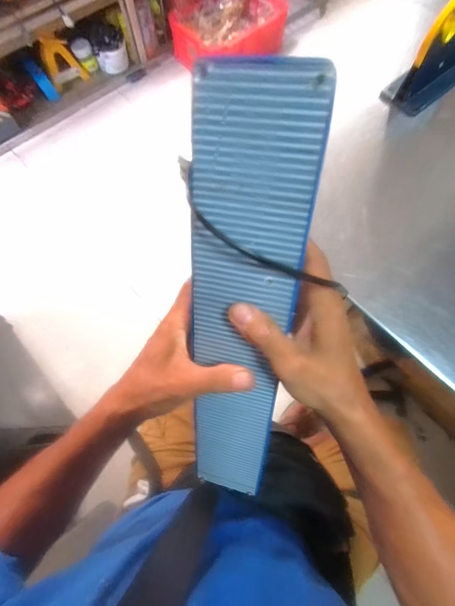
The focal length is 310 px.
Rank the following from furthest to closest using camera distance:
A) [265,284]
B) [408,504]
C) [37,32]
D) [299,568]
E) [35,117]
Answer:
[35,117], [37,32], [299,568], [408,504], [265,284]

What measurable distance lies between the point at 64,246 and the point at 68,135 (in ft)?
1.85

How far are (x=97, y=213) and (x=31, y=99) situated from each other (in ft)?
1.78

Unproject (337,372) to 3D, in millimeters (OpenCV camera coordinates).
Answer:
(79, 50, 222)

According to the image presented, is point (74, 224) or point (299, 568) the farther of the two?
point (74, 224)

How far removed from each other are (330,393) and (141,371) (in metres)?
0.15

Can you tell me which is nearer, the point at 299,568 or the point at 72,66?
the point at 299,568

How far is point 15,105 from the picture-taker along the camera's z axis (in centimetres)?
132.1

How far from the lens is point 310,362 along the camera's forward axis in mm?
215

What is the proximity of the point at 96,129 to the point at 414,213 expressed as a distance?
1.51 metres

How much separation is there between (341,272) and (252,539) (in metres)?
0.34

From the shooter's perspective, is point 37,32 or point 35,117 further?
point 35,117

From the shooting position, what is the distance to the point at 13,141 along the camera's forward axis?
137.0cm

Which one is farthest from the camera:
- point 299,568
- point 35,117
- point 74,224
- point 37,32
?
point 74,224

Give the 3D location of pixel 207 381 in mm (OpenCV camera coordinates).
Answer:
(-16, 62, 243)

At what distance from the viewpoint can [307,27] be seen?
1.62m

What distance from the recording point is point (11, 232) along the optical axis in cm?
157.7

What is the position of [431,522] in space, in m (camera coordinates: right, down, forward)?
(0.154, 0.166, 0.233)

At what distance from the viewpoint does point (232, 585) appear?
0.837ft

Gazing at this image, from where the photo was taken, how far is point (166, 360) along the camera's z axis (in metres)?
0.27

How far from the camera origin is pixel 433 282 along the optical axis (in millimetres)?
424

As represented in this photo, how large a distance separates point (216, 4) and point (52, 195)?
121.2 cm

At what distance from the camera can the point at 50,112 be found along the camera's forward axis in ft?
4.62
